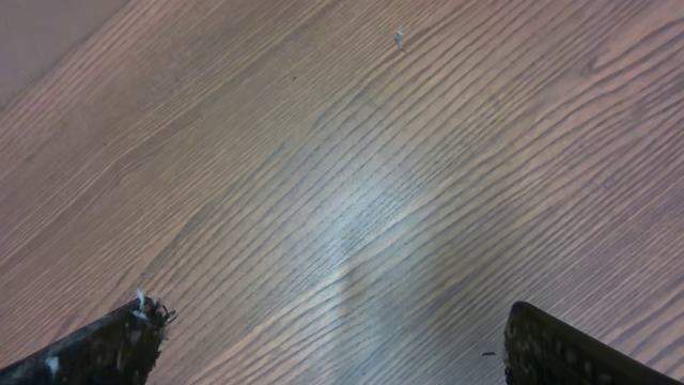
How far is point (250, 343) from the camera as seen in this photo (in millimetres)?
299

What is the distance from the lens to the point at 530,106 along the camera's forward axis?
292 mm

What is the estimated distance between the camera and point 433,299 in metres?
0.279

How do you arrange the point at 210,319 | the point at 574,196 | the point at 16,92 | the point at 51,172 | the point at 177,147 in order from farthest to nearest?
the point at 16,92 > the point at 51,172 > the point at 177,147 > the point at 210,319 > the point at 574,196

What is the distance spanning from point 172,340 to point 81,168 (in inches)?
8.10

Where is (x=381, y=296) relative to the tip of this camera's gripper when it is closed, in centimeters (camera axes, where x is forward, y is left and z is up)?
(19.2, -3.5, -5.2)

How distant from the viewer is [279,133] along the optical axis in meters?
0.328

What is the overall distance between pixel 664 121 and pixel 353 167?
0.250 meters

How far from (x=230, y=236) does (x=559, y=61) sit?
32.8 cm

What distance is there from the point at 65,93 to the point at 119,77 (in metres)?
0.068

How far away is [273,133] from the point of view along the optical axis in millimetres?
329

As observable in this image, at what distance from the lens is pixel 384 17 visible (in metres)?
0.330

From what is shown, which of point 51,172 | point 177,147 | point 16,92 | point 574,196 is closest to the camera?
point 574,196

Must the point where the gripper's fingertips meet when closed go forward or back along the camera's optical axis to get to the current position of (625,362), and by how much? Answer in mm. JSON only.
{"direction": "back", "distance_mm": 33}

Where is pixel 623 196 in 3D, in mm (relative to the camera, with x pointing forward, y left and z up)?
(268, -222, -4)

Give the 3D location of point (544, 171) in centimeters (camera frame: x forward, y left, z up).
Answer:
(28.1, -16.8, 1.6)

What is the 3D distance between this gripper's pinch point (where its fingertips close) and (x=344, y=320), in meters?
0.207

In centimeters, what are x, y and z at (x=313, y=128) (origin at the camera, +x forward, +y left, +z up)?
(32.3, 2.4, 5.8)

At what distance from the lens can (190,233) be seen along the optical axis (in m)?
0.326

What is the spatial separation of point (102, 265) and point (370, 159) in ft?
0.922

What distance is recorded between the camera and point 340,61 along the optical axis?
330 millimetres

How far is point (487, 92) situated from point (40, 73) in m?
0.481

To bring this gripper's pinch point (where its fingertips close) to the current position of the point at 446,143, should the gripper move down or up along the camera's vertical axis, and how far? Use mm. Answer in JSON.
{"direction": "up", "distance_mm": 76}

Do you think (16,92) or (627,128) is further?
(16,92)

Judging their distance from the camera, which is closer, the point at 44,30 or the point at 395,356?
the point at 395,356

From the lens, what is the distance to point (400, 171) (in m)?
0.302

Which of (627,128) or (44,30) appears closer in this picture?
(627,128)
